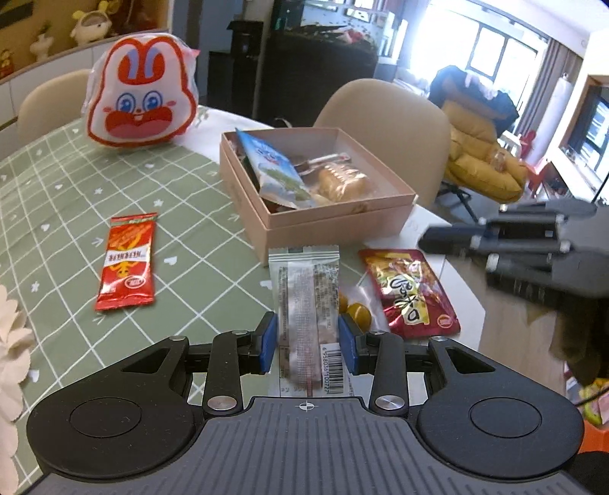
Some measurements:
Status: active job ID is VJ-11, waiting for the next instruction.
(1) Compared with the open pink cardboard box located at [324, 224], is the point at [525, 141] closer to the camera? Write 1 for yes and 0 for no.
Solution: 0
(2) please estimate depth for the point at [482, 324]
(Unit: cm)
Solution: around 29.7 cm
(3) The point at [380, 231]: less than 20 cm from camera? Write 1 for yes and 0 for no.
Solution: 0
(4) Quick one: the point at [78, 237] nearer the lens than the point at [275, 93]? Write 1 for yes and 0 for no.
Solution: 1
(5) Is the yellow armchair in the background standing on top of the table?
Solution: No, it's on the floor.
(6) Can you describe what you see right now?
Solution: I see a table with a green checked tablecloth, an open pink box with packaged snacks in it, red packets, and a bag with a cartoon face, while my gripper is at a clear wrapped item and another gripper is on the right.
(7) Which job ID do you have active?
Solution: My active job ID is VJ-11.
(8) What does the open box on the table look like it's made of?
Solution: It looks like it's made of cardboard.
